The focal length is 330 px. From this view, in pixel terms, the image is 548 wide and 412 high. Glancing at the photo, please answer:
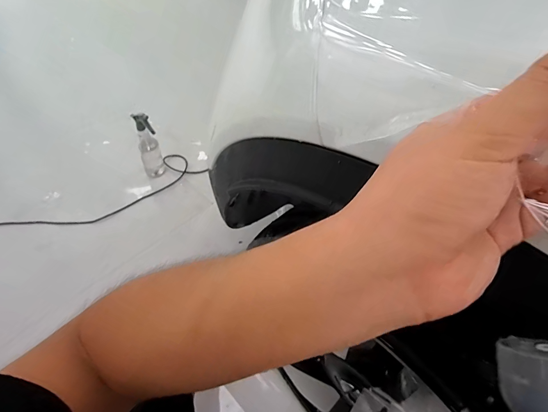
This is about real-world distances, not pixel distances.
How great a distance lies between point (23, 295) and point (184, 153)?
0.950 meters

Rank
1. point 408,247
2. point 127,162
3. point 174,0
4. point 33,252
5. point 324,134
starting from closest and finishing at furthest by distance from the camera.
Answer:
point 408,247 < point 324,134 < point 33,252 < point 174,0 < point 127,162

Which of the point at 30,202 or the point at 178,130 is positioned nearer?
the point at 30,202

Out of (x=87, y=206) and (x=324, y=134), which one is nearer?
(x=324, y=134)

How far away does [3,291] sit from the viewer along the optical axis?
110.4cm

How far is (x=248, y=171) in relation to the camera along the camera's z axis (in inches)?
18.32

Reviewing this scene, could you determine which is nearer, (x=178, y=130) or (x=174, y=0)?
(x=174, y=0)

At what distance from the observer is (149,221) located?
1316 mm

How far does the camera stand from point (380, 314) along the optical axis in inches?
5.93

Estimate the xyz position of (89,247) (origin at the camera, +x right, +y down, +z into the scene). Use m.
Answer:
(-0.708, 0.157, 1.217)

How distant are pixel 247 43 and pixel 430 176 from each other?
45.5cm

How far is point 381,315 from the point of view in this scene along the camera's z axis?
151 millimetres

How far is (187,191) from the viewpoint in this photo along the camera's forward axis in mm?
1350

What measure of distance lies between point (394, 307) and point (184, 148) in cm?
167.8

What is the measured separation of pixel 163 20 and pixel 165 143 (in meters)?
0.561

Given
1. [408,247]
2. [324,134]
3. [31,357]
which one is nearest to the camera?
[408,247]

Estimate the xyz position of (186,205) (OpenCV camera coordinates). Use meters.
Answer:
(-0.371, -0.003, 1.359)

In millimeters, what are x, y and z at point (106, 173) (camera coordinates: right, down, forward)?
(-791, -152, 1493)

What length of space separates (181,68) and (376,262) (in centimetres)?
171.8

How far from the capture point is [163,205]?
132.5 cm

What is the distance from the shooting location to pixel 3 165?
1037mm

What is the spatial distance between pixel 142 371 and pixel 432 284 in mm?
191

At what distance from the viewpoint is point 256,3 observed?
0.489 metres
